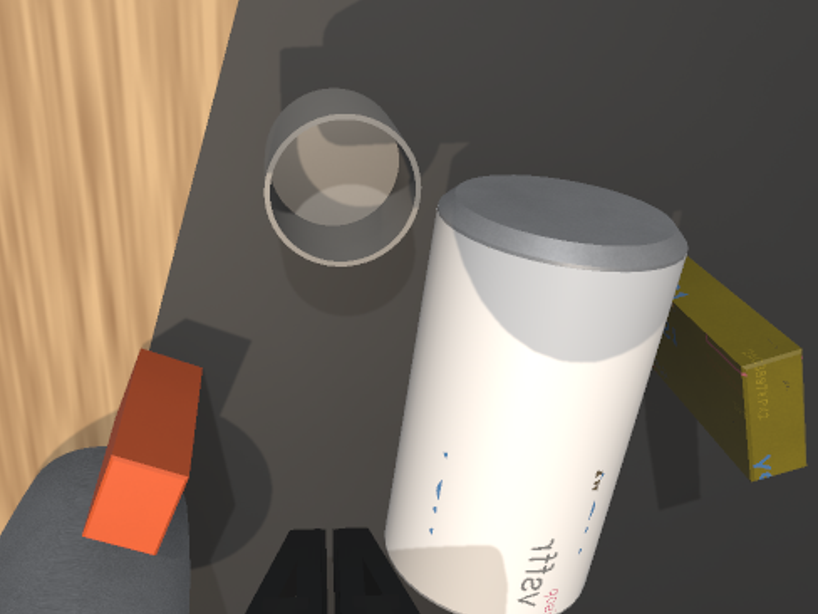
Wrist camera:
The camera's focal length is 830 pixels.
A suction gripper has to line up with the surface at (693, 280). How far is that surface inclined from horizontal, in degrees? about 90 deg
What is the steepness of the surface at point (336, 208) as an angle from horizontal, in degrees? about 0 deg
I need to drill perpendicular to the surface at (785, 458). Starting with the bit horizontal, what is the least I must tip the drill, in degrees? about 90 deg
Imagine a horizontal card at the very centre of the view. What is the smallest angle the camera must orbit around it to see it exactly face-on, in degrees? about 27 deg
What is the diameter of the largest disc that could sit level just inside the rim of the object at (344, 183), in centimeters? about 3.8 centimetres
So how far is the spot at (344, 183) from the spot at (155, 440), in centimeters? about 9.1 centimetres
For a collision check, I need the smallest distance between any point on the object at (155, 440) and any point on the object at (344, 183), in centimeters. about 6.1 centimetres
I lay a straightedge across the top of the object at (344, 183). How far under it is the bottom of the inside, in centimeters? about 2.8 centimetres
